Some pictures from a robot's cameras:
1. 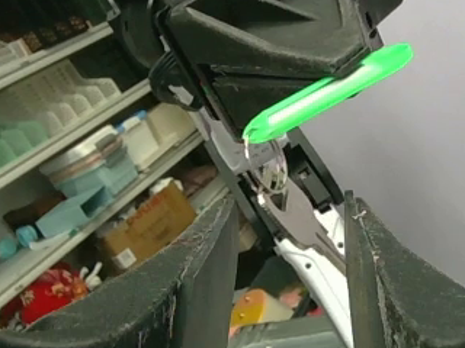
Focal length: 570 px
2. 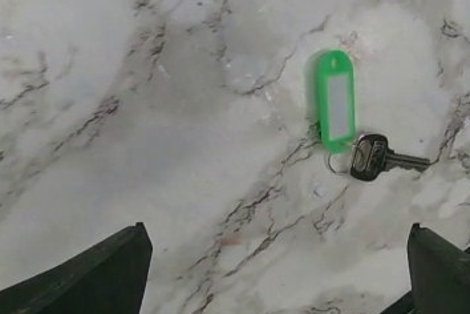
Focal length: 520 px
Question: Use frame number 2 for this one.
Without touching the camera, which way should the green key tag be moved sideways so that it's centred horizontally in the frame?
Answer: left

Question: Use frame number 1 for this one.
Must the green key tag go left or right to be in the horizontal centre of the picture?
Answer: left

